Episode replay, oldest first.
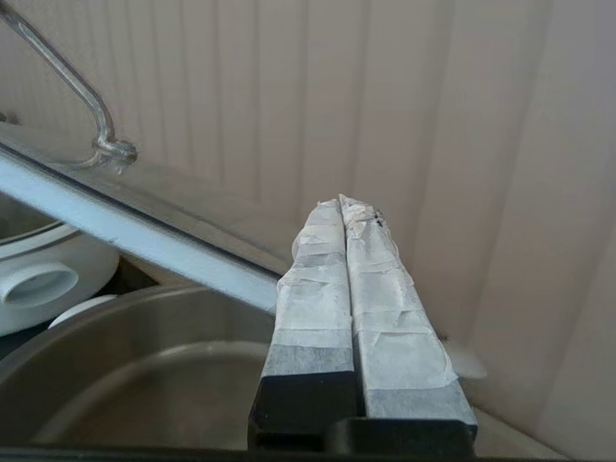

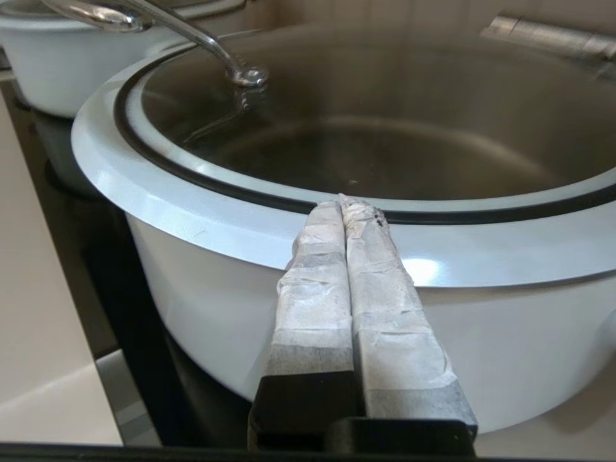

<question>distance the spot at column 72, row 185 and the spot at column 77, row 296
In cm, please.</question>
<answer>A string stretched from the spot at column 72, row 185 to the spot at column 77, row 296 would measure 16.4 cm.</answer>
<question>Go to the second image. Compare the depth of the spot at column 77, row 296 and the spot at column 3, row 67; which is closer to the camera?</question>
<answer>Between the spot at column 77, row 296 and the spot at column 3, row 67, the one that comes first in depth is the spot at column 77, row 296.</answer>
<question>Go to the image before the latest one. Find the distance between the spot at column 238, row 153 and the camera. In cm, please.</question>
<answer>The camera is separated from the spot at column 238, row 153 by 53.2 cm.</answer>
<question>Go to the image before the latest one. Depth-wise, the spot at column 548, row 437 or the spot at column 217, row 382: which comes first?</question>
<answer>Of the spot at column 217, row 382 and the spot at column 548, row 437, the one nearer the lens is the spot at column 548, row 437.</answer>
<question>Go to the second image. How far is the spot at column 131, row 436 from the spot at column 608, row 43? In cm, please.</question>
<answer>The distance separating the spot at column 131, row 436 and the spot at column 608, row 43 is roughly 41.0 cm.</answer>
